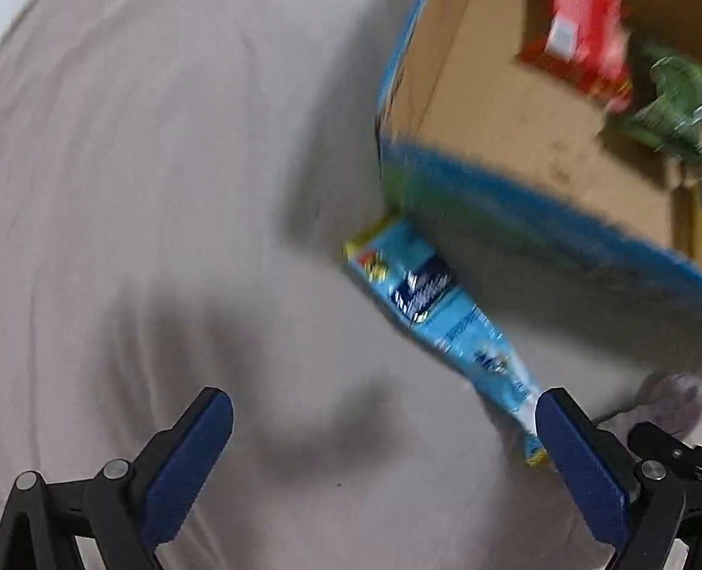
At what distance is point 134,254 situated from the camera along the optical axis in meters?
0.239

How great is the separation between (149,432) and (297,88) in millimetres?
272

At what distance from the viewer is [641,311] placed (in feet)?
0.681

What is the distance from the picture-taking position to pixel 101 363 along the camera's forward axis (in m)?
0.237

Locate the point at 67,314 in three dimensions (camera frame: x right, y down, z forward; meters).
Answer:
(-0.238, 0.025, 0.241)

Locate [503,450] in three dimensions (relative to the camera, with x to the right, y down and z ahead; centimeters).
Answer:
(9.9, 11.0, 21.2)

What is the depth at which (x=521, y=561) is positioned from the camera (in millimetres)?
205

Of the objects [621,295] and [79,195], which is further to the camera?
[79,195]

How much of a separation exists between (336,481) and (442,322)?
0.127m

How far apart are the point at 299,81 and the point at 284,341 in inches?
7.14

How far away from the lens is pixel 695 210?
0.181 meters

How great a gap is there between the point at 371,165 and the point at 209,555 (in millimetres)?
323

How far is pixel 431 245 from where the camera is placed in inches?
8.77

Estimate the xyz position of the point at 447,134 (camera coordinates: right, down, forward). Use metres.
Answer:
(0.063, -0.101, 0.226)

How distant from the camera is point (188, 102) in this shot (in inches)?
9.54

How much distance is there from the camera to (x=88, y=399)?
0.237 metres

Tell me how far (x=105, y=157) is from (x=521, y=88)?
0.333m

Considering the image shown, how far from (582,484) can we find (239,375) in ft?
0.676

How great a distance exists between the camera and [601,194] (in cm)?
21.3
